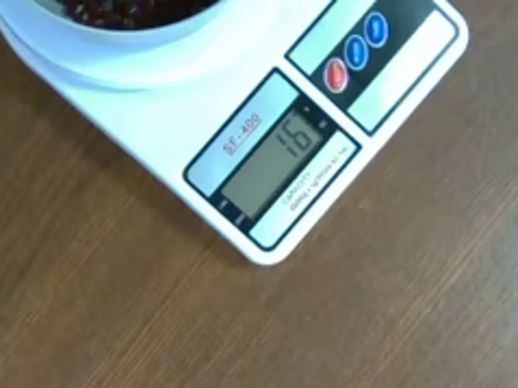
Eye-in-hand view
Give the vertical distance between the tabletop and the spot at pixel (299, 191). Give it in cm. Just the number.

1.7

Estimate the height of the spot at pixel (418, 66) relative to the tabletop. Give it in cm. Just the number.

1.7

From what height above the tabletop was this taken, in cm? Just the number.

34.5

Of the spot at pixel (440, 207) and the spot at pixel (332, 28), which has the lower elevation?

spot at pixel (440, 207)

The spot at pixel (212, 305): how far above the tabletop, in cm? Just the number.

0.0

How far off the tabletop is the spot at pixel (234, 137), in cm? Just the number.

2.2

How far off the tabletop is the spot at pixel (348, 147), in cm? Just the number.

1.6

